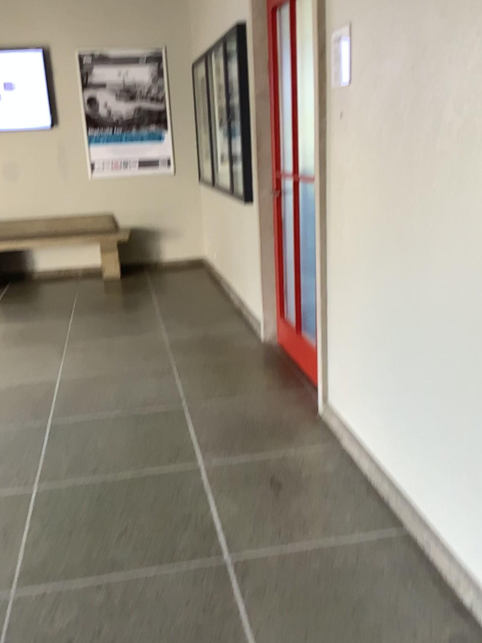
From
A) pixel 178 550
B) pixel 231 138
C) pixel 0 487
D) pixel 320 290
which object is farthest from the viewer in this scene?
pixel 231 138

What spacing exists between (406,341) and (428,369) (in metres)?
0.18

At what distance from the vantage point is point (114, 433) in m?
3.23

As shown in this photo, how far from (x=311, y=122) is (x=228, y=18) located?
1529 mm

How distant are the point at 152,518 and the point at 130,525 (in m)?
0.09

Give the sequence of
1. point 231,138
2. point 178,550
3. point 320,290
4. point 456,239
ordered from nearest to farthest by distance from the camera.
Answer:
point 456,239 < point 178,550 < point 320,290 < point 231,138

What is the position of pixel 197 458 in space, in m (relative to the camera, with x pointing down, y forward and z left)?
(0.60, 2.94, 0.19)

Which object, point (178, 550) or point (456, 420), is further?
point (178, 550)

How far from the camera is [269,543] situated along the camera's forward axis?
7.53 feet

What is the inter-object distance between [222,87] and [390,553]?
3.63m

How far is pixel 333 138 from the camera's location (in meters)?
2.78

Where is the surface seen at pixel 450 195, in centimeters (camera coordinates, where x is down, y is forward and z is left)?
(-35, 188, -58)

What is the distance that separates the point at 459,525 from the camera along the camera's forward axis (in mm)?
1993

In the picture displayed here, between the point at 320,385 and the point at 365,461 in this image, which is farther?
the point at 320,385

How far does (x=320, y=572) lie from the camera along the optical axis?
2.13m

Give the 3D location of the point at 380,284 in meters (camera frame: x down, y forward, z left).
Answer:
(-0.13, 2.45, -0.51)

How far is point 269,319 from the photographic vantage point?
4.32 metres

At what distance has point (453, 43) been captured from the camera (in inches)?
70.6

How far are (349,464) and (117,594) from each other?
116cm

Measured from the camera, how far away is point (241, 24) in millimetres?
4156

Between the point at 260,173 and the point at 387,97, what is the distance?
1908 mm

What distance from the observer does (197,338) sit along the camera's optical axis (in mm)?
4622

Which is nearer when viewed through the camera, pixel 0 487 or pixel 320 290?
pixel 0 487
